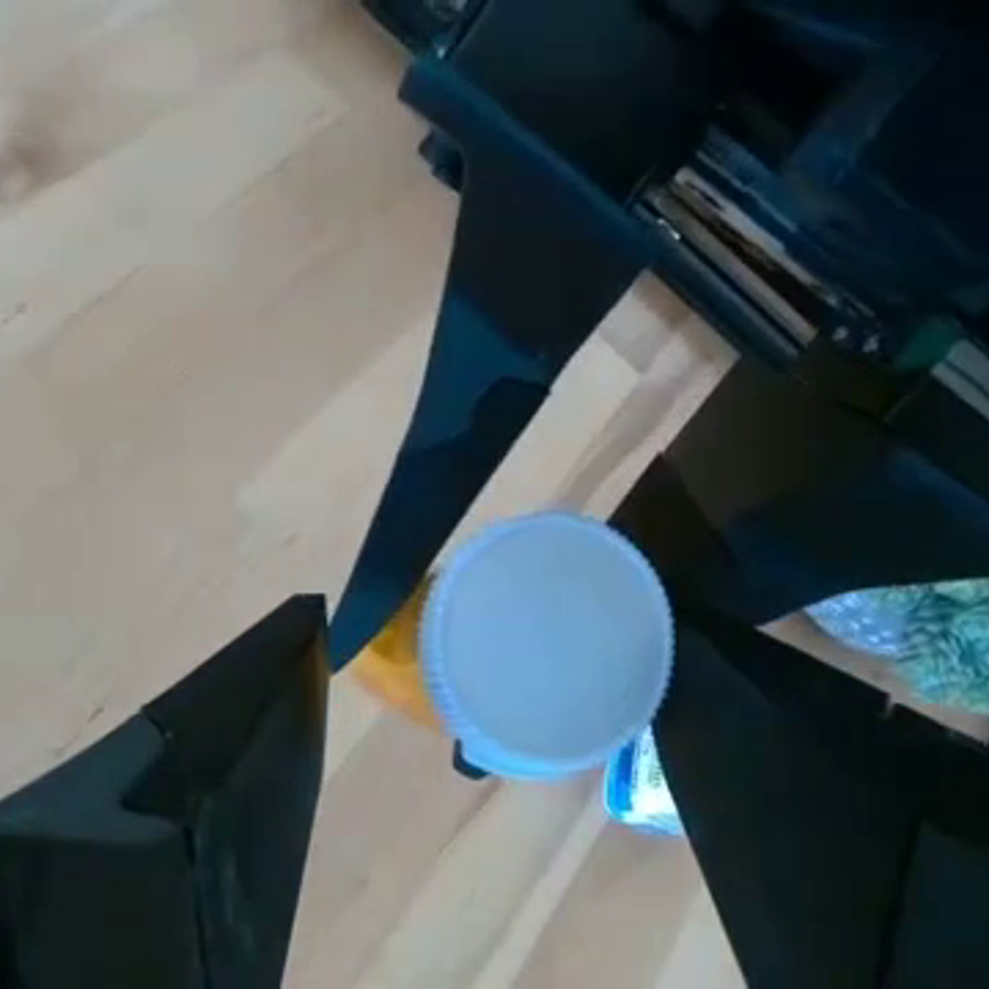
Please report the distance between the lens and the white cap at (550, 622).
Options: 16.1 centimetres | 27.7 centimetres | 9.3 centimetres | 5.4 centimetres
9.3 centimetres
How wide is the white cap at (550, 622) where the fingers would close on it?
2.7 centimetres.
